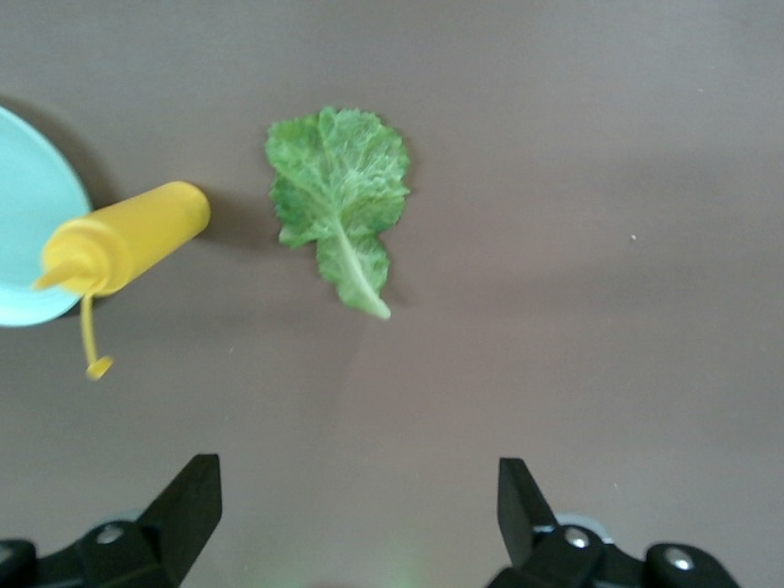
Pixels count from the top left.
Is the closest approach of the TCP's axis to the green lettuce leaf near x=338, y=192 within 2 inches?
[A] No
[B] Yes
Answer: A
How far should the end effector advance along its axis to be level with the yellow squeeze bottle near x=96, y=251?
[A] 2.1 inches
[B] 4.4 inches
Answer: B
The green lettuce leaf near x=338, y=192: how far in front of the fingers, along the direction the hand points?
[A] 8.9 inches
[B] 3.0 inches
[C] 1.7 inches
[D] 5.1 inches
Answer: A
